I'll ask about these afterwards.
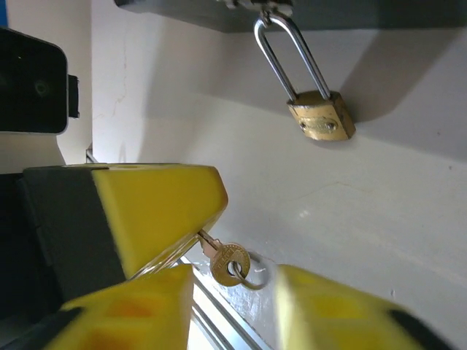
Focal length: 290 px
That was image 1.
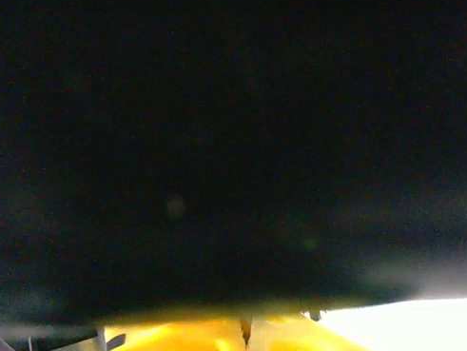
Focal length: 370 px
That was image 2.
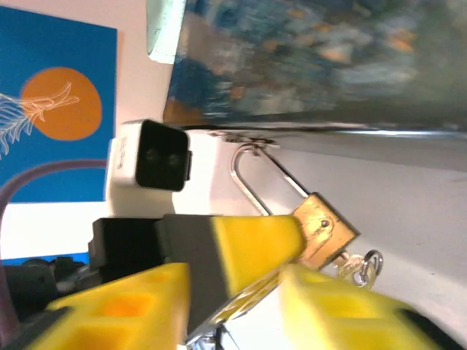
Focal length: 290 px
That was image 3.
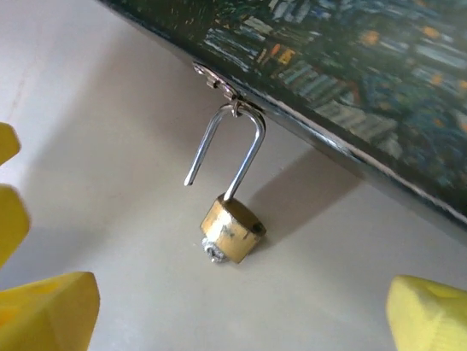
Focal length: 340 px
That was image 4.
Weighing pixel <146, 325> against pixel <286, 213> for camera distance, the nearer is pixel <286, 213>.
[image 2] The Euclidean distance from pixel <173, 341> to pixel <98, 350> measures 0.120 m.
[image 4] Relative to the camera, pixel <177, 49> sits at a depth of 0.126 m.
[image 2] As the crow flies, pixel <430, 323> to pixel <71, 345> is 0.149 m.
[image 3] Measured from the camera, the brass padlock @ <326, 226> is 0.120 m away.
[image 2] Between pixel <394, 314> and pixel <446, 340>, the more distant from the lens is pixel <394, 314>.
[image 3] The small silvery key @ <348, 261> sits 0.119 m from the camera.
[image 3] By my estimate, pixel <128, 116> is 0.707 m from the camera.
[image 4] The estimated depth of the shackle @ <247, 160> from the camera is 0.156 m.
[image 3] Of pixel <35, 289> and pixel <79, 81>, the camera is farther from pixel <79, 81>.
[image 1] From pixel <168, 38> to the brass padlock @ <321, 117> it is 0.230 m.
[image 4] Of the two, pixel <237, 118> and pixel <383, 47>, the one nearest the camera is pixel <383, 47>.
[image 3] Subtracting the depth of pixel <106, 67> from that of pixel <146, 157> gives -0.502 m.
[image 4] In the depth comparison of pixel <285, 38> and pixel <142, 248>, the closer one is pixel <285, 38>.
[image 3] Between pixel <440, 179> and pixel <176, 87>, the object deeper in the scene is pixel <176, 87>.
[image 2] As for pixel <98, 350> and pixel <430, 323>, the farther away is pixel <98, 350>.
